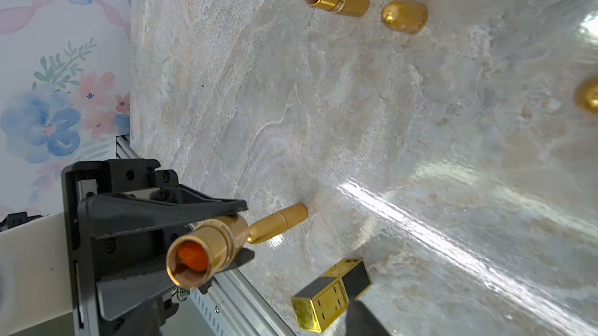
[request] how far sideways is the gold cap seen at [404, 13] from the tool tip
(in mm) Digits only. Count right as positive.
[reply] 90
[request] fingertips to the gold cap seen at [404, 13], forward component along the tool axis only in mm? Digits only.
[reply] 142
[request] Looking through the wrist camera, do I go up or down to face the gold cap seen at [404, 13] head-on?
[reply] up
